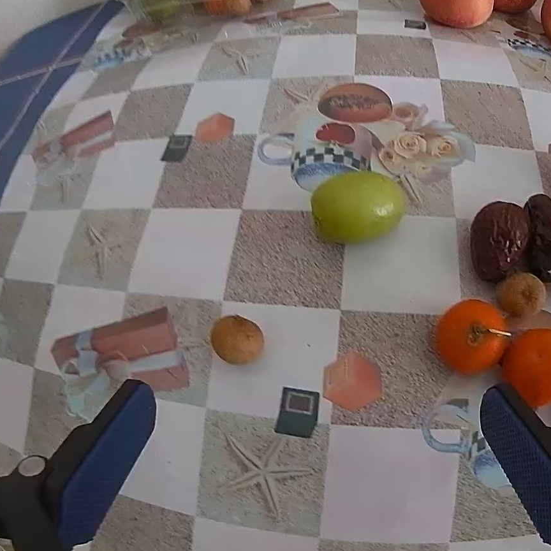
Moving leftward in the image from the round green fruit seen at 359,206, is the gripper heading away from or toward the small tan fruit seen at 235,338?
toward
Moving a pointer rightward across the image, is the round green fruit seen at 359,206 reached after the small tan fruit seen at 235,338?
yes
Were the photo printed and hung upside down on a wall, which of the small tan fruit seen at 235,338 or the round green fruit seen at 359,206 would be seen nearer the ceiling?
the small tan fruit
